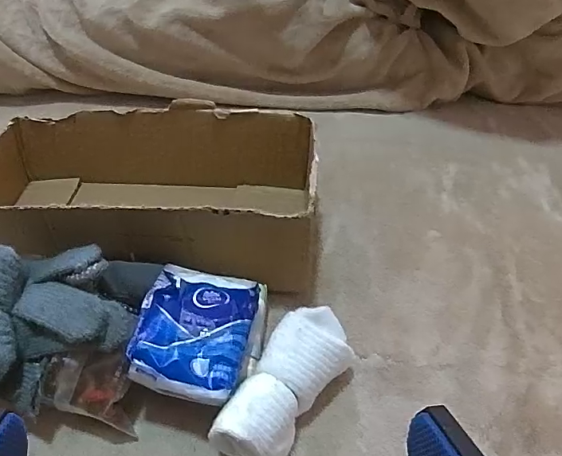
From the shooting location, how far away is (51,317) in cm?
23.0

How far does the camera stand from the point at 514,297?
0.319m

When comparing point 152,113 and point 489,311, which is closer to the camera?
point 489,311

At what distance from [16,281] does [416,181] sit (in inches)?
12.94

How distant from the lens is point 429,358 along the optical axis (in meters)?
0.284

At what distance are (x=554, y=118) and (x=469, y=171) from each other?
21.7cm

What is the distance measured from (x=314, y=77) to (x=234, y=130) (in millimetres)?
183

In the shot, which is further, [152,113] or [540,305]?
[152,113]

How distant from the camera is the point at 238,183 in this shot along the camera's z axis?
0.397 m

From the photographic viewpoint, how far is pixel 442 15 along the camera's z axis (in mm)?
476

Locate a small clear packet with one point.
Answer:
(93, 386)

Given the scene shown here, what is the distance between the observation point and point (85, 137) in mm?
378

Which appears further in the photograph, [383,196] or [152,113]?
[383,196]

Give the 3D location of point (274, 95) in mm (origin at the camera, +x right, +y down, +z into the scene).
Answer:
(-5, -143, 518)

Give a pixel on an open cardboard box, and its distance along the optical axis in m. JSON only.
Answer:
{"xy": [145, 219], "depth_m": 0.275}

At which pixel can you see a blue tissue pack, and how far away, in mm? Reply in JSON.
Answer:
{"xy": [197, 334], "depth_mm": 242}

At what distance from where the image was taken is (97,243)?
0.292 meters

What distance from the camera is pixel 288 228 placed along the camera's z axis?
277 mm

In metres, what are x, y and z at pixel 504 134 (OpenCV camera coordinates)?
(0.246, -0.105, 0.495)

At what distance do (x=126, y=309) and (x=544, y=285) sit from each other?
0.953ft
